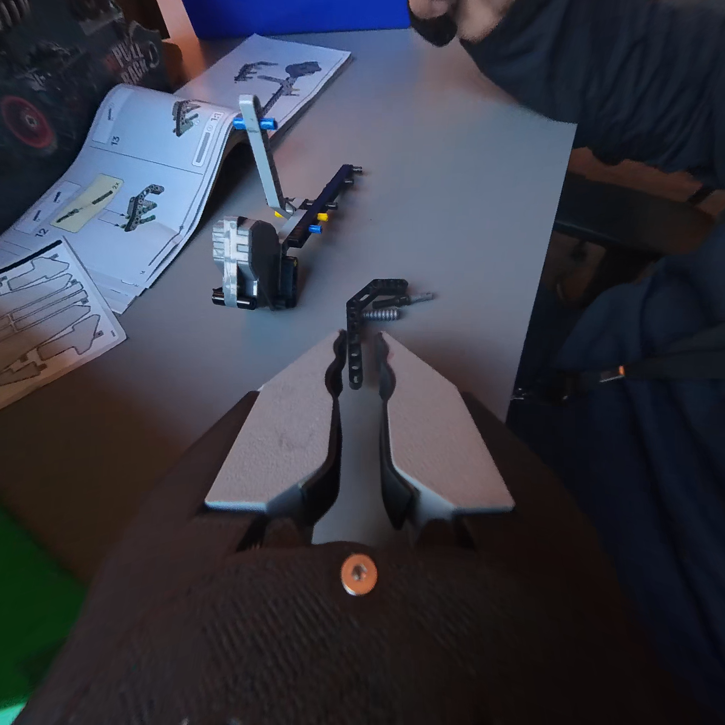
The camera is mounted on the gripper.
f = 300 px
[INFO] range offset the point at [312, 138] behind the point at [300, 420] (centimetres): 19.6
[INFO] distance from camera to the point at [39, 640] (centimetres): 9.5
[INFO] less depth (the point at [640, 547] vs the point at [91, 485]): point at [91, 485]
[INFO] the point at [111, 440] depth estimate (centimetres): 16.1
